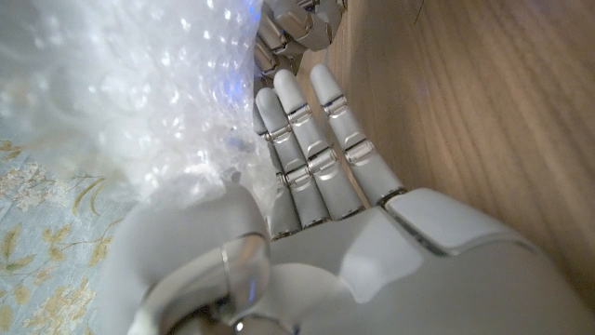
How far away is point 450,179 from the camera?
0.425 feet

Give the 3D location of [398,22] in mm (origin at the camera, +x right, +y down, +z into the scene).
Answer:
(115, -151, 226)

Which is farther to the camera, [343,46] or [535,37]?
[343,46]

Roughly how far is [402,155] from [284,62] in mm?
122

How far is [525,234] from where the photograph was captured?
0.09 m

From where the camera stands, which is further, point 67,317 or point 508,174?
point 67,317

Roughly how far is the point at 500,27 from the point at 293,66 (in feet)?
0.46

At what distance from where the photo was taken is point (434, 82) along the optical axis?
0.524ft

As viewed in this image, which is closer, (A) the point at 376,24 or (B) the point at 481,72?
(B) the point at 481,72

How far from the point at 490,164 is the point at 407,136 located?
66 mm

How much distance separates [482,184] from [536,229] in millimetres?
28

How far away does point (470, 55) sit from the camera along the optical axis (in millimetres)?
136

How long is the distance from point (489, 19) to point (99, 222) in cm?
57.6

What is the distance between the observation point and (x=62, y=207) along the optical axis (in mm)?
385

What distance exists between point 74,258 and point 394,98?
53.6cm

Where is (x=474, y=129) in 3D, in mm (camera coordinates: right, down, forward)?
(108, -24, 123)

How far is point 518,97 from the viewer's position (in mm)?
106

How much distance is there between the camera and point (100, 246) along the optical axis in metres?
0.37

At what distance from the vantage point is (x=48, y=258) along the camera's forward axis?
0.35 m

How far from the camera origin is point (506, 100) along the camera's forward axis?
11.1 centimetres

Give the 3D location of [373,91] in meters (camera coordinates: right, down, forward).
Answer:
(0.093, -0.086, 0.239)

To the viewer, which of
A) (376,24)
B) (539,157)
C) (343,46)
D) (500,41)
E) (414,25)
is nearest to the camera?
(539,157)

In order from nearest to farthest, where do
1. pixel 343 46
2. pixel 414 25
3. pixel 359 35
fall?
pixel 414 25
pixel 359 35
pixel 343 46
